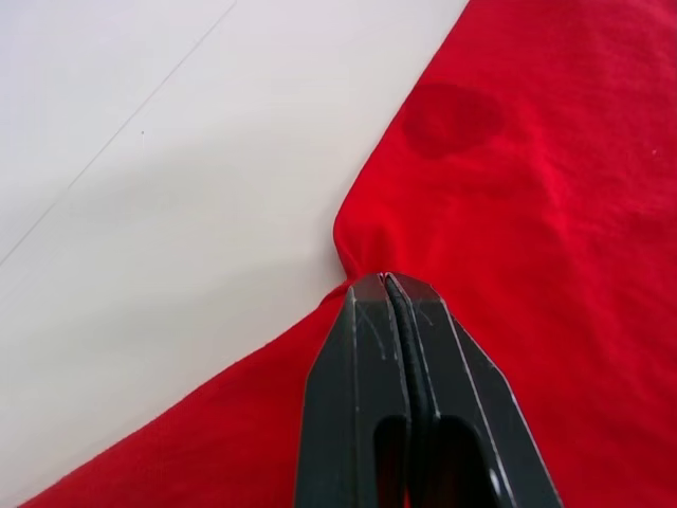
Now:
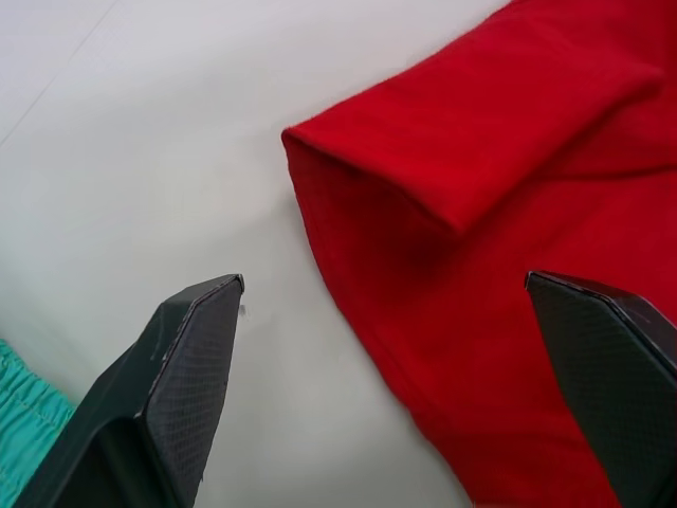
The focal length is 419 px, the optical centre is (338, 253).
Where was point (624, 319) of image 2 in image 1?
on the gripper
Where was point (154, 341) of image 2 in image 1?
on the gripper
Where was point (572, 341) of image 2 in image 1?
on the gripper
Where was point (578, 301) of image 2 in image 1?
on the gripper
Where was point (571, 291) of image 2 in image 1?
on the gripper
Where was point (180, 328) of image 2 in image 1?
on the gripper
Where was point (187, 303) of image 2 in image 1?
on the gripper
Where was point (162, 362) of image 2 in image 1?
on the gripper
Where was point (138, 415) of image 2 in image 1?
on the gripper
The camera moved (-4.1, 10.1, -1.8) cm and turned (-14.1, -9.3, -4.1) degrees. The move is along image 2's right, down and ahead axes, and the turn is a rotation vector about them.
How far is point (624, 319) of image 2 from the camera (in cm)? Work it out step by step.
In image 1: it moves with the camera, so can't triangulate
Depth ≈ 6.7 cm
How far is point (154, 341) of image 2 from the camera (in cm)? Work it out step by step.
In image 1: it moves with the camera, so can't triangulate
Depth ≈ 6.5 cm
